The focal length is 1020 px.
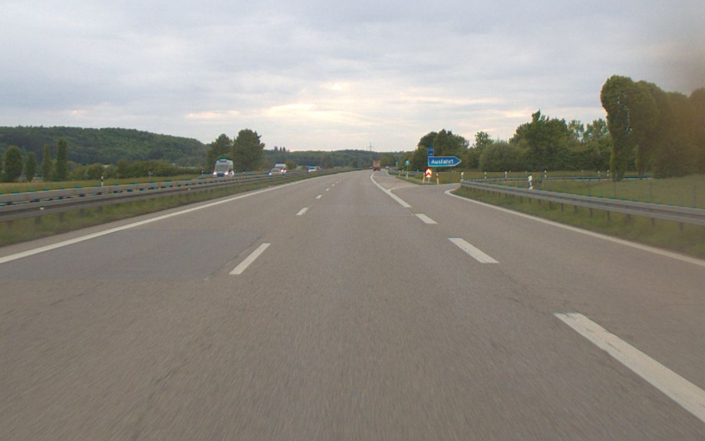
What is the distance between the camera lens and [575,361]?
8240mm

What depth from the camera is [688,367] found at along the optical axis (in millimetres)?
7959

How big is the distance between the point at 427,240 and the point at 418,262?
493 cm

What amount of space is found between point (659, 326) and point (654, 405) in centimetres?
348

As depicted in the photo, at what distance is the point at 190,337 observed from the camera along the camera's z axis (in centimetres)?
928

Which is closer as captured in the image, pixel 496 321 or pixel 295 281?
pixel 496 321

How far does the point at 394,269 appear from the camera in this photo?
1567 centimetres

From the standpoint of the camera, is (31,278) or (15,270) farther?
(15,270)

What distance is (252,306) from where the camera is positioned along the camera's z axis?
11.4 metres

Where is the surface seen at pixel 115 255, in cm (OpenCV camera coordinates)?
(-412, 57, 1789)

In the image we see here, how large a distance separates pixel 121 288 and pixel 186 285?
837mm

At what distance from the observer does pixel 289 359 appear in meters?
8.30

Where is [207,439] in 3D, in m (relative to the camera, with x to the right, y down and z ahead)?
(-0.82, 1.17, 5.87)

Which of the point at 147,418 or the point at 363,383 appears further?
the point at 363,383

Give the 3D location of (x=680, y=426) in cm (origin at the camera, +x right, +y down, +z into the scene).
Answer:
(197, 118, 616)

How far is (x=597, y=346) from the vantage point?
8.96m

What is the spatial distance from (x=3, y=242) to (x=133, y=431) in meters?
15.1

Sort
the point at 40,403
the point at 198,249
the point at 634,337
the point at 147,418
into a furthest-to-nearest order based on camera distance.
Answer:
the point at 198,249 > the point at 634,337 > the point at 40,403 > the point at 147,418

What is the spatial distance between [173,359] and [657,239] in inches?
593

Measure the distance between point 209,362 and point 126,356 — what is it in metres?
0.81

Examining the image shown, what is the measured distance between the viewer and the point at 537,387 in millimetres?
7256

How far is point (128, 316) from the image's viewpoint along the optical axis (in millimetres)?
10618

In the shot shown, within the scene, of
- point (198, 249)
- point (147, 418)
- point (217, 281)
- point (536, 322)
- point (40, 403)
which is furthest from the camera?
point (198, 249)
